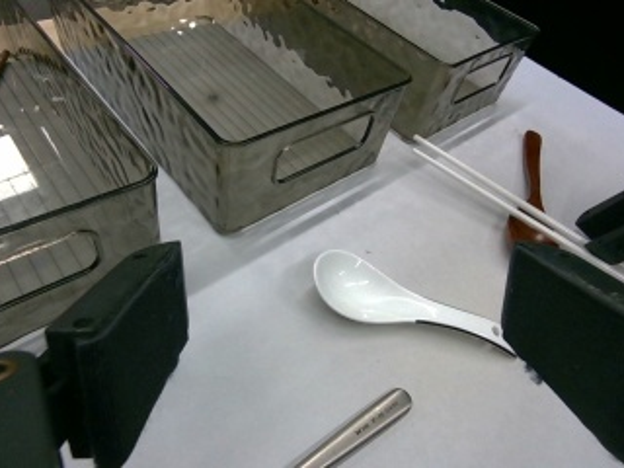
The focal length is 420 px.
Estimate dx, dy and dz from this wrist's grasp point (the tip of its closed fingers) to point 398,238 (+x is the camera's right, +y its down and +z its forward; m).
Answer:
(0.052, -0.004, 0.185)

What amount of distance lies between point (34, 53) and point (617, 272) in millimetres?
443

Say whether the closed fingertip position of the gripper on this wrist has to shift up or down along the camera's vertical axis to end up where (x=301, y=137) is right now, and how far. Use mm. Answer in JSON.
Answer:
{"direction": "up", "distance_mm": 63}

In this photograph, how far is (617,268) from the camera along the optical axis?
1.037ft

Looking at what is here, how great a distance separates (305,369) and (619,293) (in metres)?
0.177

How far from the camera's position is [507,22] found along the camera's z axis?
15.90 inches

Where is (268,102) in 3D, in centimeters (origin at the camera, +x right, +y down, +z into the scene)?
(-3.8, -11.4, 36.7)

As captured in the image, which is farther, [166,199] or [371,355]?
[166,199]

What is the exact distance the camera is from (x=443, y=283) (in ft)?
0.920

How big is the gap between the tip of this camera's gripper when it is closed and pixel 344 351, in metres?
0.137

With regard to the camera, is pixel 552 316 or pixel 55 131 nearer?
pixel 552 316

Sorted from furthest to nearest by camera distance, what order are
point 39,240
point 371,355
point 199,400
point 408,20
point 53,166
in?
point 408,20 → point 53,166 → point 371,355 → point 199,400 → point 39,240

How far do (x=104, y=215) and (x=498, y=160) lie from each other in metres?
0.327

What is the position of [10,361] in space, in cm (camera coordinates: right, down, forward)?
(-4.4, 1.9, 6.1)

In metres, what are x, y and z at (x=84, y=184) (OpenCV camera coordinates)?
(-0.147, -0.032, 0.273)

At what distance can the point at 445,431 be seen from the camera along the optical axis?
220mm

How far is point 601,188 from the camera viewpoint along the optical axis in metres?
0.382

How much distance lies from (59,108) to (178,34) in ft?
0.529

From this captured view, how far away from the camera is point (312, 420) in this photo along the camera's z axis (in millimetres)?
211

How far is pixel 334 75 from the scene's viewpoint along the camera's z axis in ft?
1.125

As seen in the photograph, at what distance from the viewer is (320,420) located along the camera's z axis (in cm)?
21.2

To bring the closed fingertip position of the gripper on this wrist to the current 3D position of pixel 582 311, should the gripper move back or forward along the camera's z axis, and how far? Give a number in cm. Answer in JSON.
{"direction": "back", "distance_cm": 4.0}

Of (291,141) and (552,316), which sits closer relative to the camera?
(552,316)

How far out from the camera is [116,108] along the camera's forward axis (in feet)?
1.049

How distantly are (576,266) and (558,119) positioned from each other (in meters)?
0.435

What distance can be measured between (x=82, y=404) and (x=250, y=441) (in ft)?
0.506

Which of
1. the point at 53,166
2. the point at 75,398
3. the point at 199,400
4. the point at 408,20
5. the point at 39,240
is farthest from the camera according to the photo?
the point at 408,20
